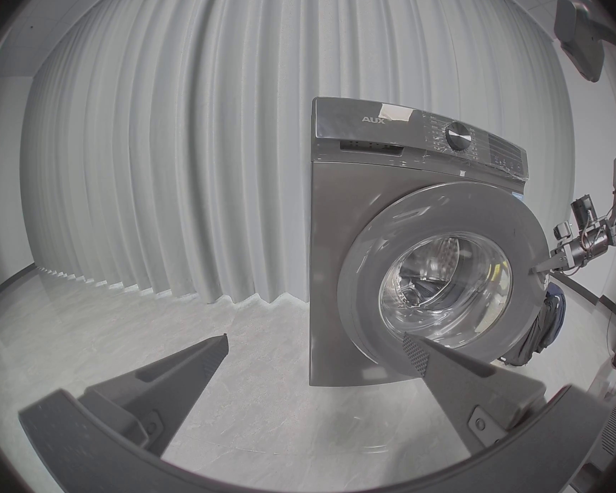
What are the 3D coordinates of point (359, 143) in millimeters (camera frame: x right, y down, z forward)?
(91, -183, 296)

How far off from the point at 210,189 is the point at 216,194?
0.048m

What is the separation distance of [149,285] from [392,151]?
150.5 centimetres

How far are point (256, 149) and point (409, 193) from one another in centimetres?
69.3

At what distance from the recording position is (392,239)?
13.53 inches

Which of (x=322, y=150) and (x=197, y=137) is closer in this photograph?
(x=322, y=150)

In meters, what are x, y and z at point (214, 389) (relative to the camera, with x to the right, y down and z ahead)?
(-0.345, 0.525, 0.535)

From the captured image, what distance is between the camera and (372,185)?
32.8 cm

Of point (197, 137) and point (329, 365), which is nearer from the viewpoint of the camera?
point (329, 365)

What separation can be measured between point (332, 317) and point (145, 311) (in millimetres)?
1149

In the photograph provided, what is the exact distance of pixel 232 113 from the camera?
72.1 cm

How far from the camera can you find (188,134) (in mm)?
703

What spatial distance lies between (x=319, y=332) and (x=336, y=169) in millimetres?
389

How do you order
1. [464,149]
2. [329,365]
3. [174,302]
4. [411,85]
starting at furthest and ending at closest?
1. [174,302]
2. [411,85]
3. [329,365]
4. [464,149]

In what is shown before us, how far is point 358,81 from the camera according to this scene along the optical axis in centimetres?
66.6

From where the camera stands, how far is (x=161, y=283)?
1007 millimetres

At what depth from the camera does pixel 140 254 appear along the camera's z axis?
0.940m

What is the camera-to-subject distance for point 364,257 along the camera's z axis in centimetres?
35.5

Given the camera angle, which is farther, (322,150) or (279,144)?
(279,144)

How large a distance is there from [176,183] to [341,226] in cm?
92.4

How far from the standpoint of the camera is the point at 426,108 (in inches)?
25.76

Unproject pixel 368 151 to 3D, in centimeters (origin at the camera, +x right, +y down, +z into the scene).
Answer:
(11.0, -17.3, 30.5)

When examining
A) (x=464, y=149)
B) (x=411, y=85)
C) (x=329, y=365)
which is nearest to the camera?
(x=464, y=149)
